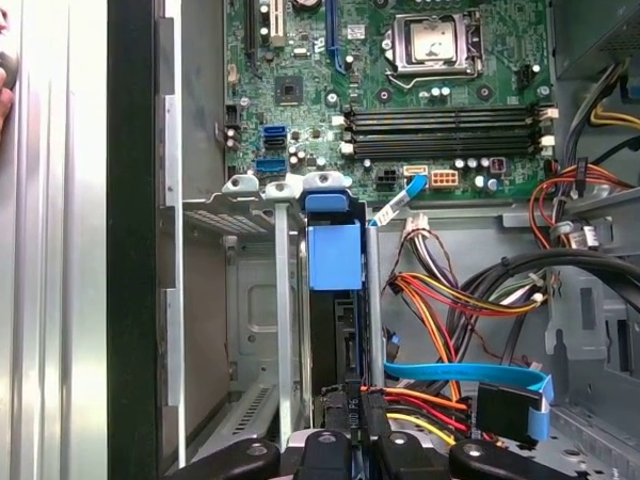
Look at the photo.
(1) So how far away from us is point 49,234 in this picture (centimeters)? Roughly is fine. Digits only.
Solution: 34
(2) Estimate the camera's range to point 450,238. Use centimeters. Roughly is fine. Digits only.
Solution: 32
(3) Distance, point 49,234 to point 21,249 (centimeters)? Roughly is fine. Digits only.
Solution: 3
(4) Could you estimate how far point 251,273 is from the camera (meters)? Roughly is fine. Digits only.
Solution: 0.33
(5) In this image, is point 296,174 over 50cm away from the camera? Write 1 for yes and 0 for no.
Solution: 0
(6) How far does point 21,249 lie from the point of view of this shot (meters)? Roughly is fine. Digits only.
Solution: 0.34
